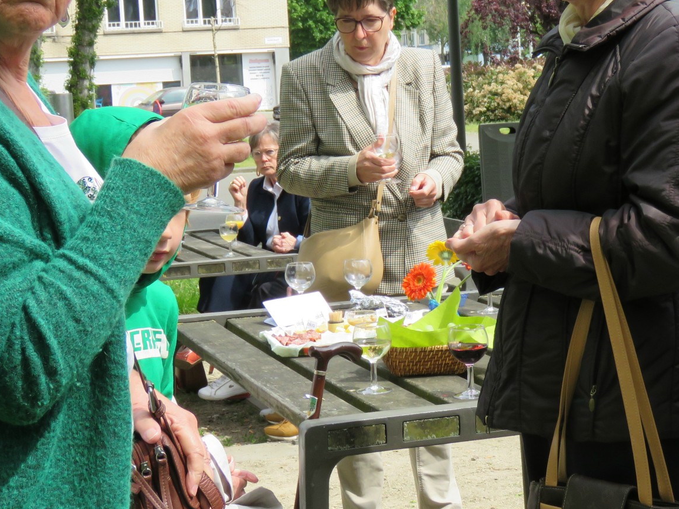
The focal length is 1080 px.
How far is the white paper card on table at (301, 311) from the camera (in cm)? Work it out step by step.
Edge pixels: (270, 316), (329, 305)
Real span ~ 23.0 cm
Apparent span = sqrt((329 - 270)**2 + (316 - 305)**2) = 60 px
Distance from the camera = focal length * real span / apparent span = 1080 * 23.0 / 60 = 414.0 cm
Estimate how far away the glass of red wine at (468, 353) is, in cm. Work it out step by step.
Edge pixels: (467, 323), (467, 400)
Real span ~ 23.0 cm
Apparent span = 400 - 323 = 77 px
Distance from the camera = focal length * real span / apparent span = 1080 * 23.0 / 77 = 322.6 cm
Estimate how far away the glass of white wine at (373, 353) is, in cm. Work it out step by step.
Edge pixels: (370, 321), (381, 394)
Real span ~ 23.1 cm
Apparent span = sqrt((381 - 370)**2 + (394 - 321)**2) = 74 px
Distance from the camera = focal length * real span / apparent span = 1080 * 23.1 / 74 = 337.1 cm
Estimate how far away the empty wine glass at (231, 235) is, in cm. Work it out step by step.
Edge pixels: (239, 208), (224, 257)
Real span ~ 35.1 cm
Apparent span = sqrt((239 - 224)**2 + (257 - 208)**2) = 51 px
Distance from the camera = focal length * real span / apparent span = 1080 * 35.1 / 51 = 743.3 cm
